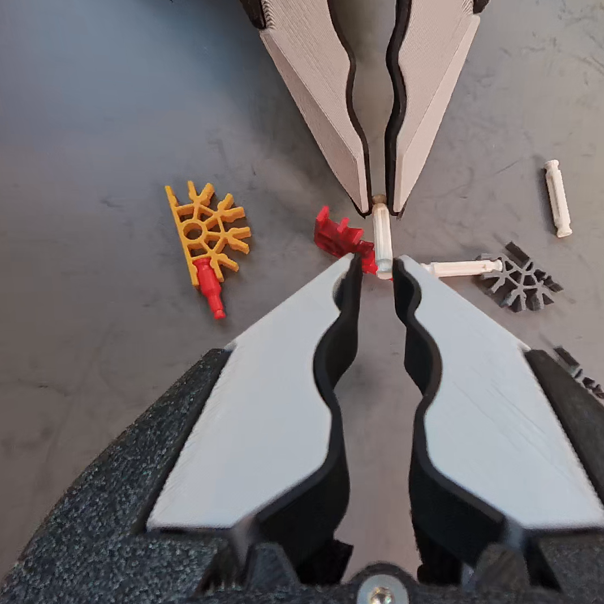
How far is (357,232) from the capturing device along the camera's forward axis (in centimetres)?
16.1

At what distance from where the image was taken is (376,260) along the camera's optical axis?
157 mm

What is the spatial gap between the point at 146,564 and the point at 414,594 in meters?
0.035

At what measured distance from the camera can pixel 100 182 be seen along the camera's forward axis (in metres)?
0.179

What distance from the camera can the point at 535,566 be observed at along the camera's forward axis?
0.055m

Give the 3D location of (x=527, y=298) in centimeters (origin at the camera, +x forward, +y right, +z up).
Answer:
(17.1, 9.3, 0.2)

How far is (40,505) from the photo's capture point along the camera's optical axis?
0.155 m

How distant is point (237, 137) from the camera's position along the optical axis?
0.605ft

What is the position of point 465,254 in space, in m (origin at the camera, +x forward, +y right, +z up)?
(0.176, 0.068, 0.019)

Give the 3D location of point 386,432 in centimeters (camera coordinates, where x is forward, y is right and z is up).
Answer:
(16.1, 3.2, -4.7)

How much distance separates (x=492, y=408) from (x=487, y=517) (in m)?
0.022

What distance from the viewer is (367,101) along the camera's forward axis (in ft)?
0.622

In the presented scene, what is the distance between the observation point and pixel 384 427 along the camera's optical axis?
0.529 ft

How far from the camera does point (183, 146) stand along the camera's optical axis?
0.600 ft
